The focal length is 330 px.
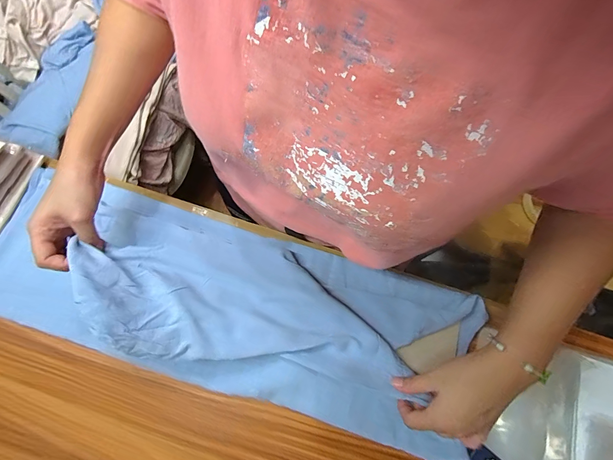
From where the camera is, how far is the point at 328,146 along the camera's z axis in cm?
22.4

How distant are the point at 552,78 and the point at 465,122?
0.039 m

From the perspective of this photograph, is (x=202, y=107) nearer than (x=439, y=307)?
Yes

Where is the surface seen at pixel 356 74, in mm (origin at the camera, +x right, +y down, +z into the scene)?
(28, -89, 185)

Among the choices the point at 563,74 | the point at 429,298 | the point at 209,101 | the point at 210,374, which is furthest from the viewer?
the point at 429,298

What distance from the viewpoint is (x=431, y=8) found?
141 mm

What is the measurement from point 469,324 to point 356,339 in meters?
0.156

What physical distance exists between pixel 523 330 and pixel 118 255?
1.404ft

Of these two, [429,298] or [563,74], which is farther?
[429,298]

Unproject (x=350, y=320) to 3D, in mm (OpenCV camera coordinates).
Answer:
(55, 116, 429)

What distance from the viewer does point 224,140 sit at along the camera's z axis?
9.86 inches

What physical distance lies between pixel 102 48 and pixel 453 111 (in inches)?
14.21

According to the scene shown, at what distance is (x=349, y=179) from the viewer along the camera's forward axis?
0.747 feet

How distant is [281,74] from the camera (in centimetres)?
20.2

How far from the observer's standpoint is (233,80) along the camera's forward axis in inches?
8.31

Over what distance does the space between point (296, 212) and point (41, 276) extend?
371mm

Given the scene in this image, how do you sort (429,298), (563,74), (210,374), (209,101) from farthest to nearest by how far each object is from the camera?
(429,298) > (210,374) > (209,101) > (563,74)

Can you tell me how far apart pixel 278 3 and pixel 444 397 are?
375mm

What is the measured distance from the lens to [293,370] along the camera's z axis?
1.341 ft

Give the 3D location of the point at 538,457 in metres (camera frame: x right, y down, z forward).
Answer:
(0.266, 0.262, 0.404)

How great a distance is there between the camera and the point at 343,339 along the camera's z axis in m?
0.413

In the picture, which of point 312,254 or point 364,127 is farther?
point 312,254

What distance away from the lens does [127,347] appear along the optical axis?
1.079 ft
